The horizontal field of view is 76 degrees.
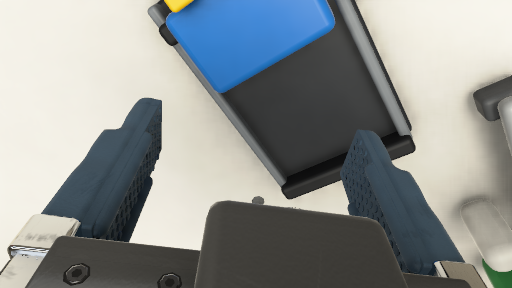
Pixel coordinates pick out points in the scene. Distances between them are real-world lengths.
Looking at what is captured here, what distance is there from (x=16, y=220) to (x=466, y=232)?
0.490 m

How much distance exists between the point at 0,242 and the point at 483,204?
0.538 meters

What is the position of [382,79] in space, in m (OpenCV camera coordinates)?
(0.086, -0.044, 0.221)

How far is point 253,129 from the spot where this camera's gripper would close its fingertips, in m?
0.109

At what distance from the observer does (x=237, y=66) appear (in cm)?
20.8

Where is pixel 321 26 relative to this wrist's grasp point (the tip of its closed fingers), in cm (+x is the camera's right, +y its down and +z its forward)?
(3.7, -6.6, 3.1)

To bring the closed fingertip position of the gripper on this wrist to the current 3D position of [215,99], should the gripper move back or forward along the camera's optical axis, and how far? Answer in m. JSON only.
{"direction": "forward", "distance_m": 0.085}

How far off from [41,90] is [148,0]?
13.0cm

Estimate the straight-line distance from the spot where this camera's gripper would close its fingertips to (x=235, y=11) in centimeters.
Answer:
8.2

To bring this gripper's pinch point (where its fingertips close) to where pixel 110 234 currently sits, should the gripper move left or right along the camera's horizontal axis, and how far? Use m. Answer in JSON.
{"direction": "left", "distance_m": 0.045}

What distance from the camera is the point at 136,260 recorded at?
68 millimetres

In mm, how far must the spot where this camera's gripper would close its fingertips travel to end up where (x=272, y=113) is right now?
102

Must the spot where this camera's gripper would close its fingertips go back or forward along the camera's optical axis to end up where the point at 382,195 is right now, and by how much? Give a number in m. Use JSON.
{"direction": "back", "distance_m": 0.041}

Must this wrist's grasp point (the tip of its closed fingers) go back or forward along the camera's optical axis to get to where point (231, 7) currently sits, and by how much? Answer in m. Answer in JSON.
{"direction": "forward", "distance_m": 0.030}

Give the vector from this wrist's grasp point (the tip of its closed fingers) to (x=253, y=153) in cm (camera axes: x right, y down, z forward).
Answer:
(-0.3, 1.1, 13.3)

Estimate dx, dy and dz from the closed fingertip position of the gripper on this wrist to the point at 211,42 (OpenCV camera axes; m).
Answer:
(-0.028, -0.060, 0.043)

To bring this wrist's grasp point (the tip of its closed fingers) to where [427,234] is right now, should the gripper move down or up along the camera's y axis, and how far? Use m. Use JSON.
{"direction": "down", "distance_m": 0.031}

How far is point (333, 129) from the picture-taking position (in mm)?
259

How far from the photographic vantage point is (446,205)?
11.90 inches

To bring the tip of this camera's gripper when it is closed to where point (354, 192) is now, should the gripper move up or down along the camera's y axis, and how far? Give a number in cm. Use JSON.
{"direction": "down", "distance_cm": 2.4}
